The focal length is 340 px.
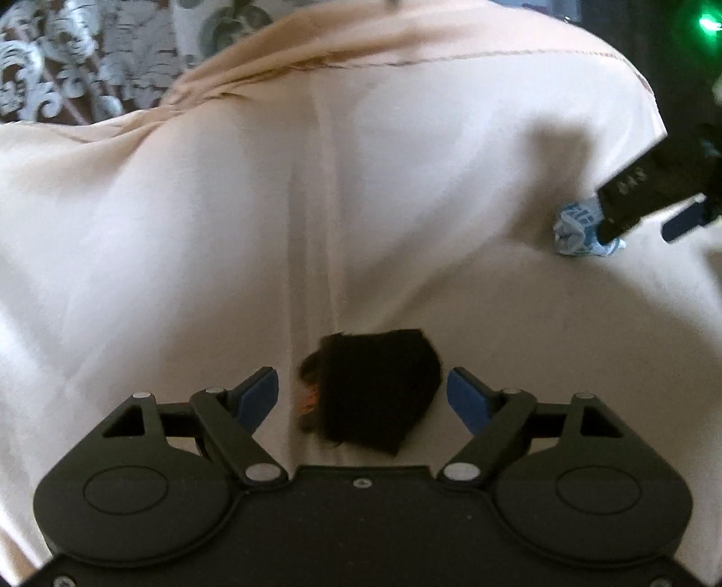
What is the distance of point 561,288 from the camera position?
24.5 cm

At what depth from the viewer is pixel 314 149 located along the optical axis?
0.789 feet

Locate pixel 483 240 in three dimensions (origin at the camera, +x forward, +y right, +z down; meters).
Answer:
(0.280, 0.105, -0.054)

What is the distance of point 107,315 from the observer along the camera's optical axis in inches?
7.92

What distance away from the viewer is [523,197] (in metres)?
0.277

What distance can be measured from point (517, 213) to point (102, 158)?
0.375 metres

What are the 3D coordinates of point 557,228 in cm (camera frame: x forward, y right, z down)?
(26.7, 17.8, -6.7)

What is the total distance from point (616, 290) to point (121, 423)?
1.075ft

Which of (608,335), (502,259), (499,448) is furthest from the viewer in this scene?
(502,259)

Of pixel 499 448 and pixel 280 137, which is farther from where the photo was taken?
pixel 280 137

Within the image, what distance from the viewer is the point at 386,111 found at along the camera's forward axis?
23.9cm

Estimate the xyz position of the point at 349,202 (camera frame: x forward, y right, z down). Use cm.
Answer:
(25.5, -1.2, -7.8)

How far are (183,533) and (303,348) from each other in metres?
0.213

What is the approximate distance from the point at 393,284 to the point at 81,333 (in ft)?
0.845

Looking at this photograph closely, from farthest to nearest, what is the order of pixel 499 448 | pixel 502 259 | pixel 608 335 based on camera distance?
pixel 502 259 → pixel 608 335 → pixel 499 448

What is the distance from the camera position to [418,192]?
10.32 inches

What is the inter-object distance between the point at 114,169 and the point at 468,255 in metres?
0.316

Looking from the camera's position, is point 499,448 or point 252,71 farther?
point 252,71

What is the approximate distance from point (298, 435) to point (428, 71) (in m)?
0.304

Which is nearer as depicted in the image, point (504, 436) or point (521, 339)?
point (504, 436)

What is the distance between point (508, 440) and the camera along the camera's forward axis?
7.0 cm

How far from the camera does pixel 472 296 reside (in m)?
0.261

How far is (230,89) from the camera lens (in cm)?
21.8
